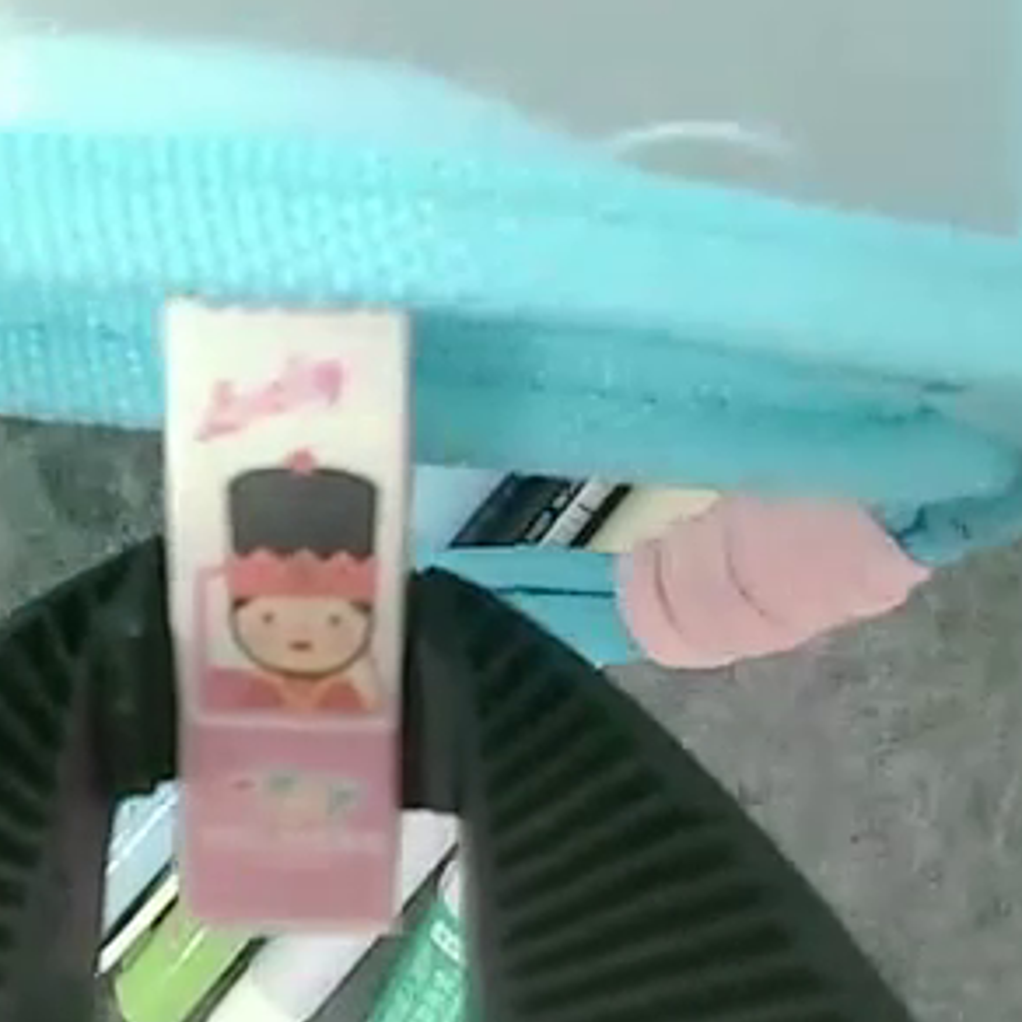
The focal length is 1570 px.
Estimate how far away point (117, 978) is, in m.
0.230
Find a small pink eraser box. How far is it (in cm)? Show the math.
Position in the image: (285, 442)
Opposite edges: (169, 616), (400, 616)
Apparent span = 400 - 169 = 231 px
Physical span ≈ 1.7 cm
Distance = focal length * physical span / apparent span = 1570 * 1.7 / 231 = 11.6 cm
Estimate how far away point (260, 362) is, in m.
0.105
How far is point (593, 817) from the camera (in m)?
0.099
